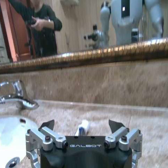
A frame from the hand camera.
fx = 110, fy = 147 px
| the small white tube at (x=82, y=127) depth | 33.5 cm |
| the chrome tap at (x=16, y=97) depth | 51.4 cm |
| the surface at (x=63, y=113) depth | 48.0 cm |
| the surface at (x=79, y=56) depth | 47.7 cm |
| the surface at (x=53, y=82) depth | 56.9 cm |
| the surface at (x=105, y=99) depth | 48.5 cm |
